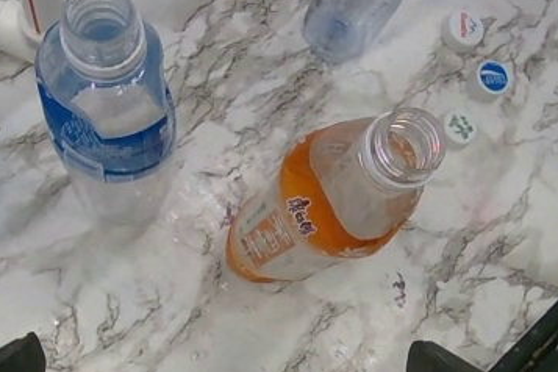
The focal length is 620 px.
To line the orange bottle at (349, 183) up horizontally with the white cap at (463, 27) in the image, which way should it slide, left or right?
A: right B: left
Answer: A
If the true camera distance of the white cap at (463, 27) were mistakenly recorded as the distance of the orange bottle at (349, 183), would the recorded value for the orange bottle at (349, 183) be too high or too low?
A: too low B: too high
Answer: B
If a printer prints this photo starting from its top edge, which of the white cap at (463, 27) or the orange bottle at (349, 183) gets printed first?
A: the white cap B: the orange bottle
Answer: A
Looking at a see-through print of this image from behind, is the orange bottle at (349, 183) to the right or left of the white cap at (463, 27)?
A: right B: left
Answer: A
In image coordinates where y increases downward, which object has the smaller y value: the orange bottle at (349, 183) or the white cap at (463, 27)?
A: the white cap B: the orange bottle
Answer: A
